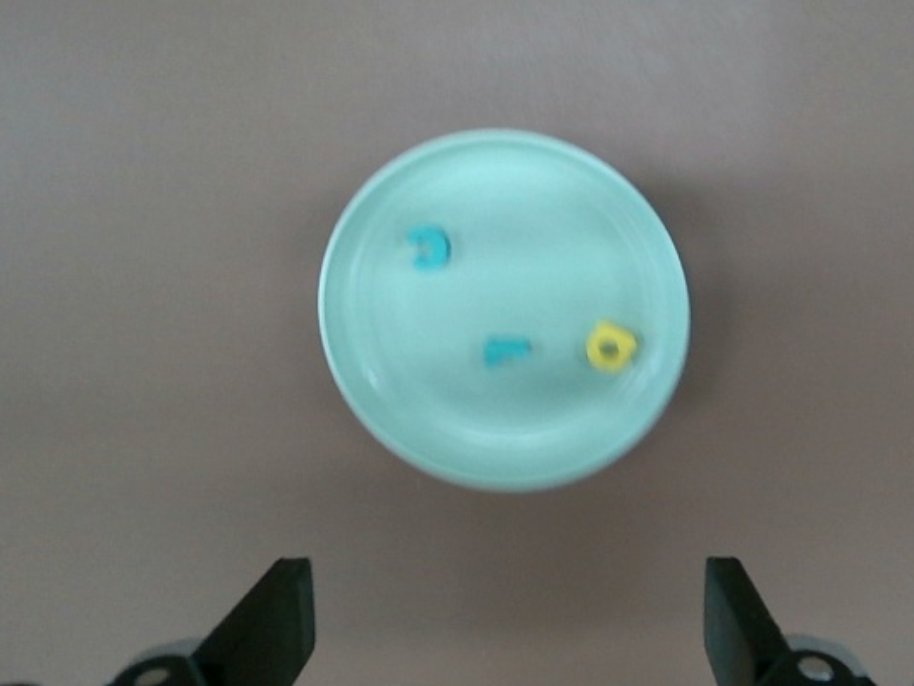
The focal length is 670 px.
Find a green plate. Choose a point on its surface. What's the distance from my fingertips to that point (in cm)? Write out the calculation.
Where the fingertips would meet: at (511, 572), depth ≈ 16.4 cm
Green plate: at (497, 269), depth ≈ 36.7 cm
Ahead = object depth − fingertip depth = 36.7 − 16.4 = 20.3 cm
Right of the fingertips ≈ -2.1 cm
Down from the fingertips ≈ -9.0 cm
Distance = √(ahead² + right² + down²) = √(20.3² + (-2.1)² + (-9.0)²) = 22.3 cm
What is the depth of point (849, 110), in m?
0.342
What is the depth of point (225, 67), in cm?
34.6
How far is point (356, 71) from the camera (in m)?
0.345
